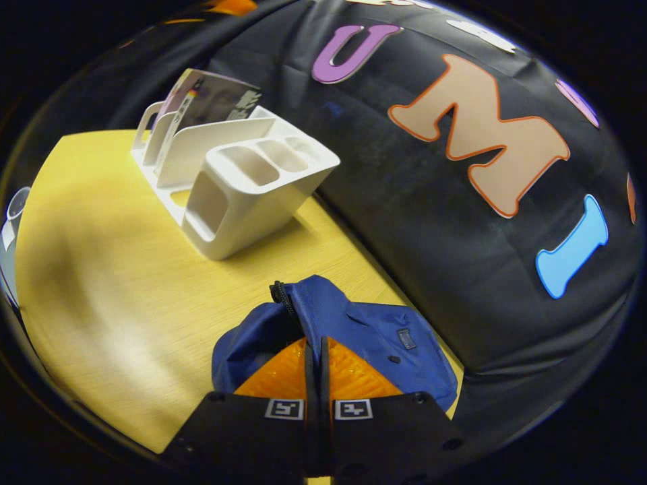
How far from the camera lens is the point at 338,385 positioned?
0.080 m

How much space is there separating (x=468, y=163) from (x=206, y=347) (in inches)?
22.24

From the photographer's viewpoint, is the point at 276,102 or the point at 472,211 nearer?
the point at 472,211

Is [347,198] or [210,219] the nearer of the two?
[210,219]

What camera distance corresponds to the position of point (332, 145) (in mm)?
510

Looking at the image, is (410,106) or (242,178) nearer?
(242,178)

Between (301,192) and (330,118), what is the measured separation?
30.5 cm

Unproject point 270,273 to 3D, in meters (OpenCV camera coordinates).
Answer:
(-0.086, 0.057, 0.342)

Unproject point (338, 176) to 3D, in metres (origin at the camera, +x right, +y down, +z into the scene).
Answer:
(0.040, -0.196, 0.542)

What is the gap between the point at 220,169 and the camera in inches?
8.46

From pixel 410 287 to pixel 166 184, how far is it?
0.611 m

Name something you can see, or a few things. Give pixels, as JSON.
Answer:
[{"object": "yellow table", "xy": [110, 282]}, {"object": "blue schoolbag", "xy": [358, 337]}]

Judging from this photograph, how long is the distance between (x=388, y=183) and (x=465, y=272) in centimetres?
29.8

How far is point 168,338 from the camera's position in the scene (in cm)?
17.9

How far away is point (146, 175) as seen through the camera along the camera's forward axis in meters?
0.285

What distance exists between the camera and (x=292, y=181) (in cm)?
26.6

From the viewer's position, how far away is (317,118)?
487mm

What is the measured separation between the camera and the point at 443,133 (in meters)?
0.345
